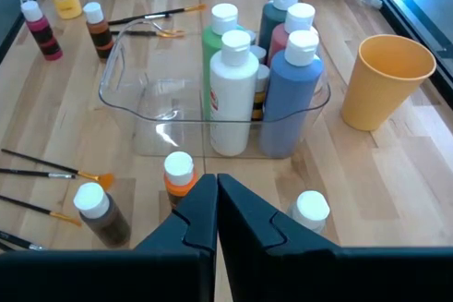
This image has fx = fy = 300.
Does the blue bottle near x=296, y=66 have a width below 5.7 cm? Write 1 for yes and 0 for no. 1
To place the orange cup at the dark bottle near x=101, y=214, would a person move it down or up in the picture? down
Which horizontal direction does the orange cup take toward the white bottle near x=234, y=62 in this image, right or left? left
